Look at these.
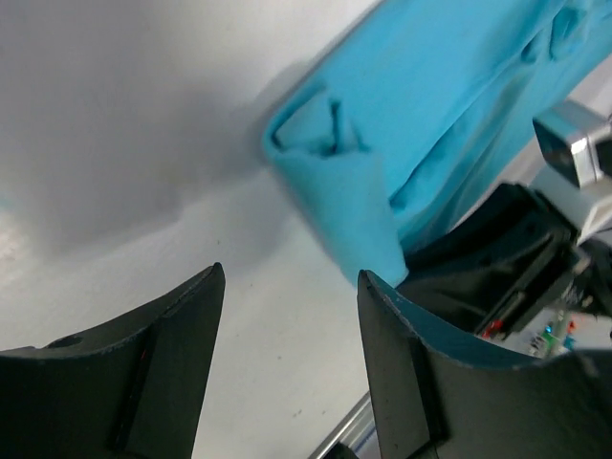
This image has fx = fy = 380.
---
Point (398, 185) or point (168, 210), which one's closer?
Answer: point (168, 210)
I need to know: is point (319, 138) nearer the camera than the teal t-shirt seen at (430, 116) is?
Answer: yes
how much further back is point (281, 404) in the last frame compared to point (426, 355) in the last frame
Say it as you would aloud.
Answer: twenty-three centimetres
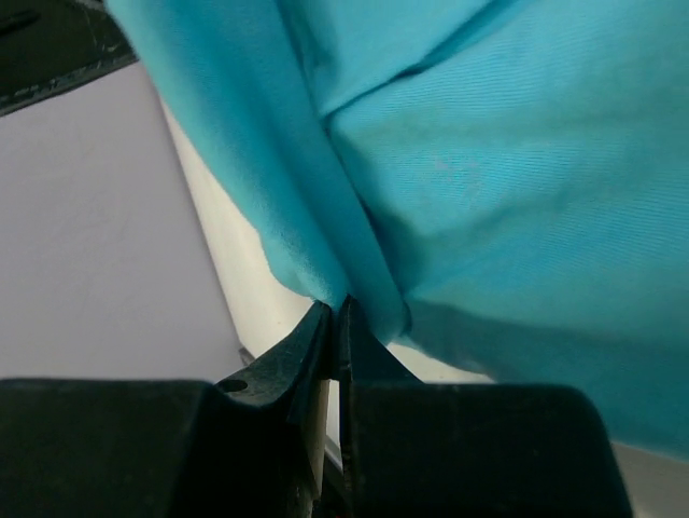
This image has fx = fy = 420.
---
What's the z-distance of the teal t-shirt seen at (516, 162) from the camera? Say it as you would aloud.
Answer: nine centimetres
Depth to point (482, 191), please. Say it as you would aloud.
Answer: ten centimetres
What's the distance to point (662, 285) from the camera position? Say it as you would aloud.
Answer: seven centimetres
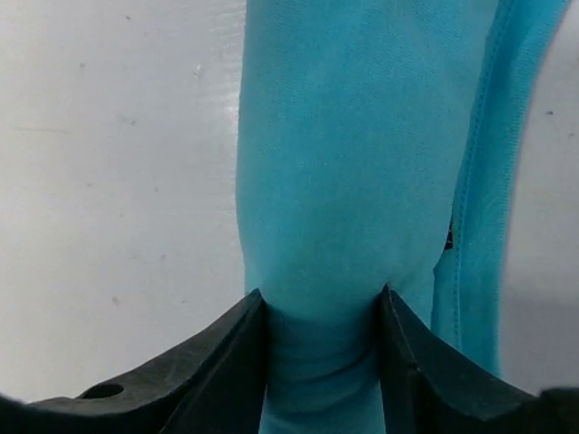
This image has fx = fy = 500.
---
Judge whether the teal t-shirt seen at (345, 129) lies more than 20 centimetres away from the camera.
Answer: no
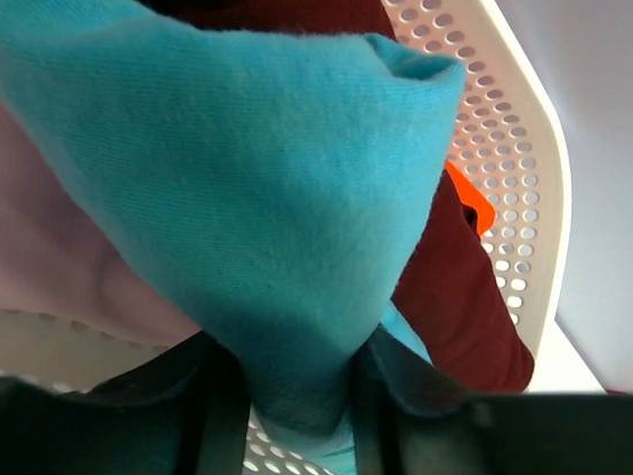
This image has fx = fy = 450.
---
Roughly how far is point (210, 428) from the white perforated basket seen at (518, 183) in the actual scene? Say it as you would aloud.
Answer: twenty-six centimetres
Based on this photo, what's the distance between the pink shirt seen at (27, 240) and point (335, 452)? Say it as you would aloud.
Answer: eleven centimetres
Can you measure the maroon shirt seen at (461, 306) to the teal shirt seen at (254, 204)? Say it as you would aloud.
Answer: sixteen centimetres
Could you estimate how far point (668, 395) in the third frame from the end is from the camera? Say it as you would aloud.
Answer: seven centimetres
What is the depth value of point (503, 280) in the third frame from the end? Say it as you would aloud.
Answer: ten centimetres
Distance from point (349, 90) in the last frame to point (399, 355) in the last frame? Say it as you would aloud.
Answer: six centimetres
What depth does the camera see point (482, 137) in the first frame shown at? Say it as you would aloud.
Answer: twenty-eight centimetres
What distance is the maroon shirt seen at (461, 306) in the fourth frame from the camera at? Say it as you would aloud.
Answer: twenty-one centimetres
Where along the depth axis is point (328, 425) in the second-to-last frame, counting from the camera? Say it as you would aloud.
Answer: thirteen centimetres
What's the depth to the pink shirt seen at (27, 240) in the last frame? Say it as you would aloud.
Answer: thirteen centimetres
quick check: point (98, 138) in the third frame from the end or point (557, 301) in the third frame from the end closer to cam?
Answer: point (557, 301) in the third frame from the end
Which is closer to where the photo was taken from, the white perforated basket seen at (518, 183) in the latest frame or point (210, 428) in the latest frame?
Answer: point (210, 428) in the latest frame
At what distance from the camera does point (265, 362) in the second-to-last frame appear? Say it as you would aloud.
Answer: thirteen centimetres
